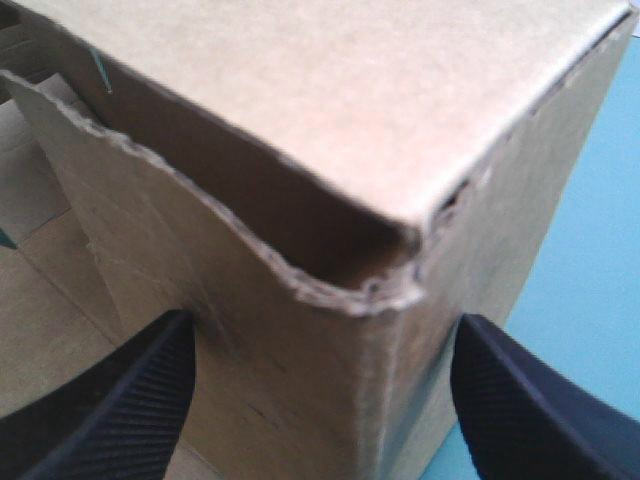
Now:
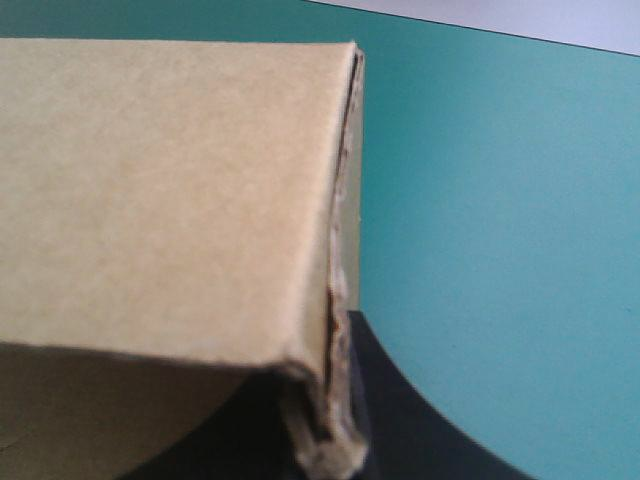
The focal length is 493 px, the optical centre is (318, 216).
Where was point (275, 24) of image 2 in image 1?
out of view
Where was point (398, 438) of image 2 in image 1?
on the gripper
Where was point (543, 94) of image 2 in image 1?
out of view
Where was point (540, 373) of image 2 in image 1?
out of view
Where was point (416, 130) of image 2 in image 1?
hidden
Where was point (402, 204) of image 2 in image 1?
hidden
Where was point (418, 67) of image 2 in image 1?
hidden
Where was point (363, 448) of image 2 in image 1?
on the gripper
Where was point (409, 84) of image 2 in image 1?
hidden
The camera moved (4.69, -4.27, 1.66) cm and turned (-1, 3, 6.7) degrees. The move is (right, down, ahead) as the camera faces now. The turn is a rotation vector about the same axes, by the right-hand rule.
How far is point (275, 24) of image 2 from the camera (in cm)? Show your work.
Same point in image 1: out of view, so can't triangulate
Depth ≈ 46.4 cm
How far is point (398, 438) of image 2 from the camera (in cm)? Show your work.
Same point in image 1: it moves with the camera, so can't triangulate
Depth ≈ 6.9 cm
